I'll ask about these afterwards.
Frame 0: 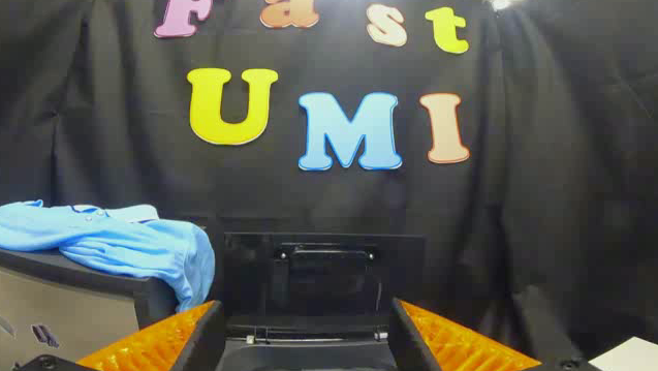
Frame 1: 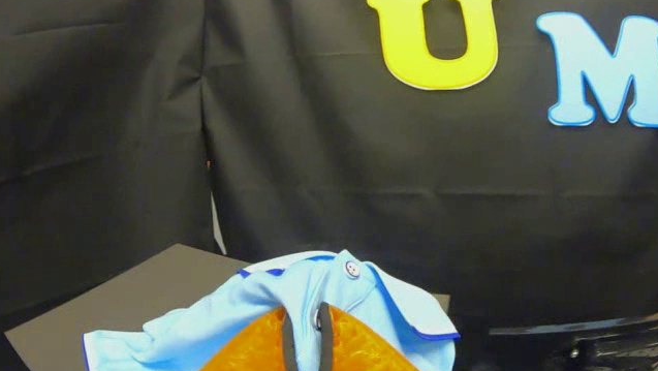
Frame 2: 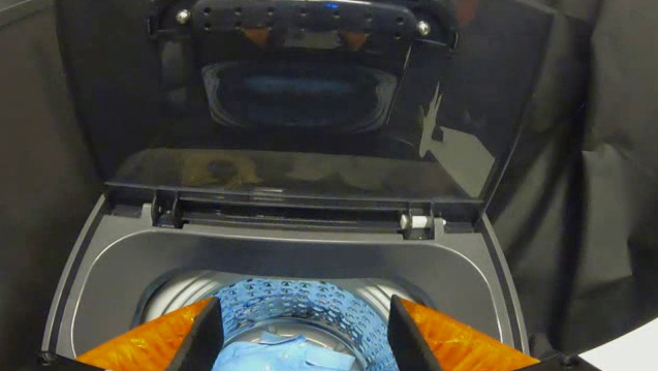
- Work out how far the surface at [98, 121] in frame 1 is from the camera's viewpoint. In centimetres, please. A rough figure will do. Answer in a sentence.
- The surface at [98, 121] in frame 1 has a depth from the camera of 64 cm.
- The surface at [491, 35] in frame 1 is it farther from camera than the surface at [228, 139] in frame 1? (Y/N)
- N
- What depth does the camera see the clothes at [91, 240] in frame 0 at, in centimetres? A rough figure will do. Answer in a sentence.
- Seen from the camera, the clothes at [91, 240] in frame 0 lies at a depth of 30 cm.
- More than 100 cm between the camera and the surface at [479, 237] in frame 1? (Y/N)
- N
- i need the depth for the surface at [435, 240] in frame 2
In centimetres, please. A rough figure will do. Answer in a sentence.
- By my estimate, the surface at [435, 240] in frame 2 is 24 cm from the camera.
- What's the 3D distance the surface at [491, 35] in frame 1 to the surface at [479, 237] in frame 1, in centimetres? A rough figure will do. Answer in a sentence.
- As the crow flies, the surface at [491, 35] in frame 1 to the surface at [479, 237] in frame 1 is 56 cm.
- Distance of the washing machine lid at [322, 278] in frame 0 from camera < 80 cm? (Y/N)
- Y
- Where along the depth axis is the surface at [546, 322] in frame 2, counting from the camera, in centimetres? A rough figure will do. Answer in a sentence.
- Seen from the camera, the surface at [546, 322] in frame 2 lies at a depth of 71 cm.
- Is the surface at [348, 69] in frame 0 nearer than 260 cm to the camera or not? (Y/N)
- Y
